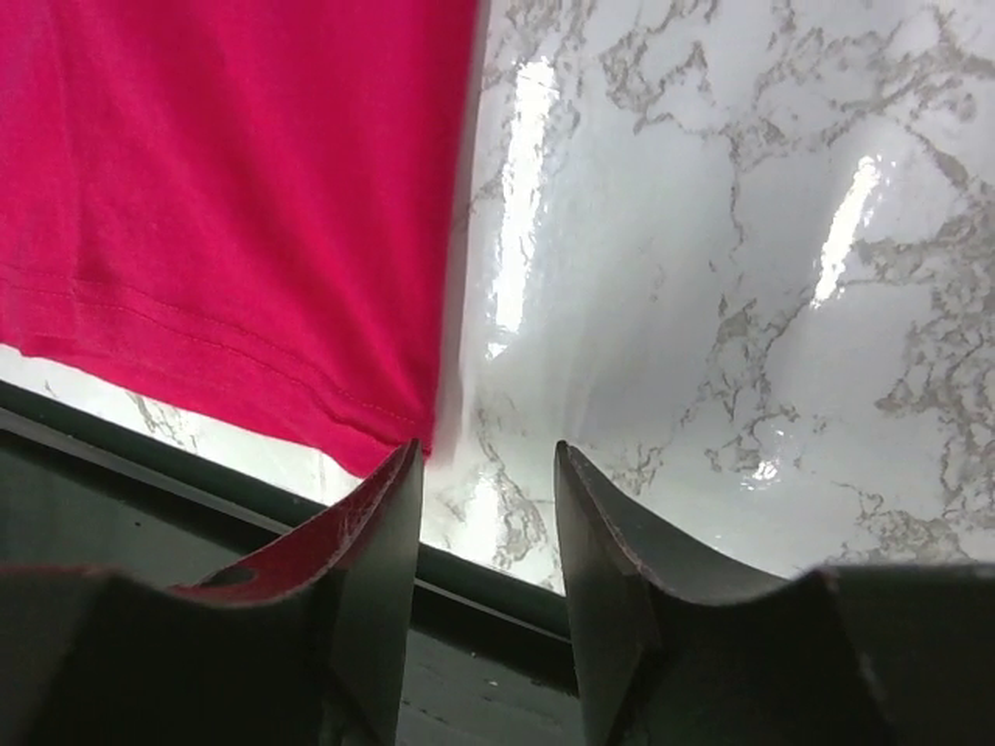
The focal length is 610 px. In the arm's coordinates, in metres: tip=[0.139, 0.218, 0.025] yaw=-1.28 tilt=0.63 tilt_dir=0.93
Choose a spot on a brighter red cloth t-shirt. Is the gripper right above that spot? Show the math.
Brighter red cloth t-shirt: at (229, 170)
Where the gripper would land: (511, 431)
Offset right in the image ≈ -0.077 m
Offset up in the image ≈ 0.066 m
Image right, in the arm's axes = (cos(yaw), sin(yaw)) = (cos(-1.28), sin(-1.28)) = (0.287, -0.958)
Image up, in the arm's axes = (-sin(yaw), cos(yaw)) = (0.958, 0.287)
Move = offset right × image right + offset up × image up = -0.077 × (0.287, -0.958) + 0.066 × (0.958, 0.287) = (0.041, 0.093) m
Goal = tip + move = (0.139, 0.218) + (0.041, 0.093) = (0.180, 0.311) m
Distance to move = √(0.041² + 0.093²) = 0.102 m
Lined up (within 0.02 m)? 0.102 ≥ 0.02, so no
